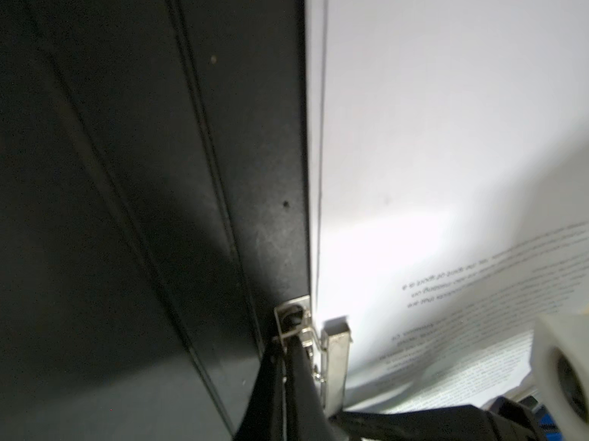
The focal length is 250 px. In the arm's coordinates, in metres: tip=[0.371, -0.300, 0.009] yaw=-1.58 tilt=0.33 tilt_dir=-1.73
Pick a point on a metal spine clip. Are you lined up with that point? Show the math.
Metal spine clip: at (335, 340)
Going straight down, the gripper lands at: (286, 341)
Gap right in the image ≈ 0.019 m
Gap up in the image ≈ -0.002 m
Image right, in the arm's axes = (cos(yaw), sin(yaw)) = (cos(-1.58), sin(-1.58)) = (-0.009, -1.000)
Image up, in the arm's axes = (-sin(yaw), cos(yaw)) = (1.000, -0.009)
Move = gap right × image right + gap up × image up = 0.019 × (-0.009, -1.000) + (-0.002) × (1.000, -0.009) = (-0.002, -0.019) m
Target = tip + move = (0.371, -0.300) + (-0.002, -0.019) = (0.369, -0.319) m
Distance to move = √((-0.002)² + (-0.019)²) = 0.019 m
Lined up (within 0.02 m)? 0.019 < 0.02, so yes
